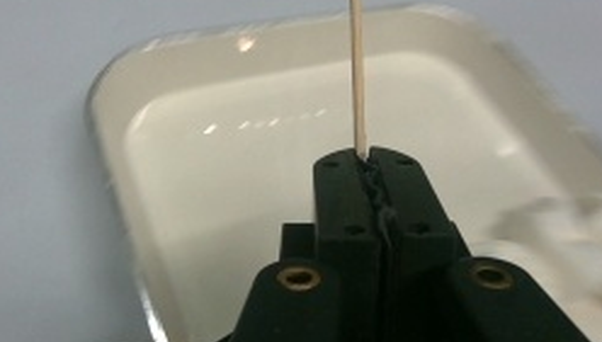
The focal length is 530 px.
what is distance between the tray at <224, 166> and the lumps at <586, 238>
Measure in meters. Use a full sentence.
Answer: The tray at <224, 166> and the lumps at <586, 238> sit about 0.110 m from each other.
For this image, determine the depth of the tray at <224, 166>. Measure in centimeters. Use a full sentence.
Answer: The distance from the camera to the tray at <224, 166> is 16.6 cm.
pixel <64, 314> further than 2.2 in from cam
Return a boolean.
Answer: true
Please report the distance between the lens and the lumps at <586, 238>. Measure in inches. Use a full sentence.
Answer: Along the camera's viewing axis, the lumps at <586, 238> is 6.0 in out.
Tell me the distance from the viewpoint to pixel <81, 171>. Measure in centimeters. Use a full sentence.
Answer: From where the picture was taken, pixel <81, 171> is about 15.7 cm away.
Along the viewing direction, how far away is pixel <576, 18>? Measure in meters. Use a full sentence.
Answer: The range from the camera to pixel <576, 18> is 0.258 m.
